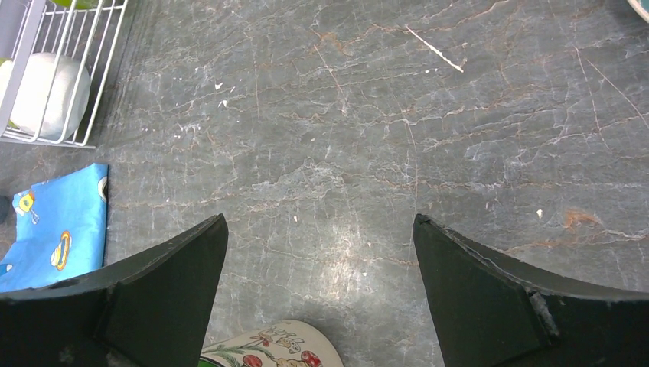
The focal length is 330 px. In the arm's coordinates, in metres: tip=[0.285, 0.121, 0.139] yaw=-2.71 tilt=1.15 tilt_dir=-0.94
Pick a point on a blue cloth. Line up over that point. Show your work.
Blue cloth: pixel (55, 252)
Spot straight below the gripper: (387, 236)
Gap right in the picture ≈ -0.418 m
Gap up in the picture ≈ -0.010 m
Picture right, in the arm's axes = (cos(yaw), sin(yaw)) = (cos(-2.71), sin(-2.71)) = (-0.908, -0.418)
Picture up, in the arm's axes = (-sin(yaw), cos(yaw)) = (0.418, -0.908)
Move = gap right × picture right + gap up × picture up = -0.418 × (-0.908, -0.418) + (-0.010) × (0.418, -0.908) = (0.375, 0.184) m
New position = tip + move = (0.285, 0.121) + (0.375, 0.184) = (0.660, 0.305) m
Length of the move = √(0.375² + 0.184²) = 0.418 m
Lined up before moving (within 0.02 m)? 0.418 ≥ 0.02, so no
